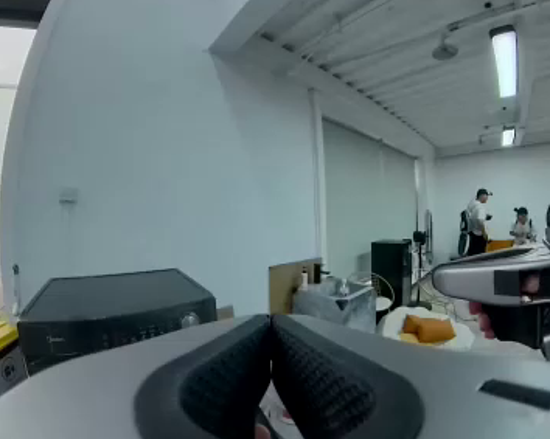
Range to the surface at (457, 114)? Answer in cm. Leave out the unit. 328.6
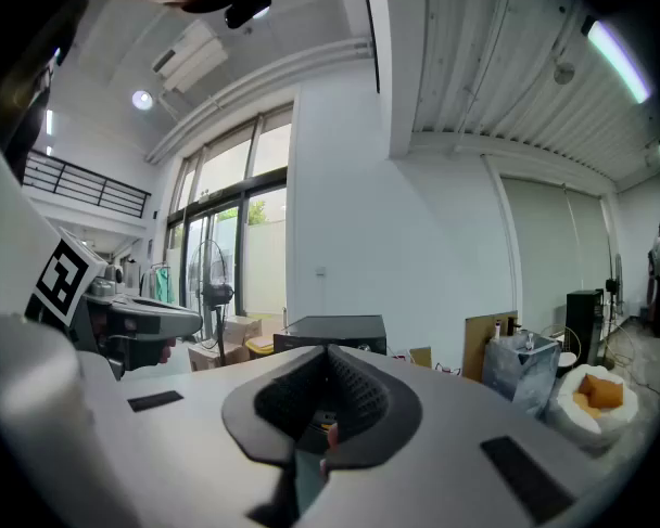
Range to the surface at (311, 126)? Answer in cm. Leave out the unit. 203.0
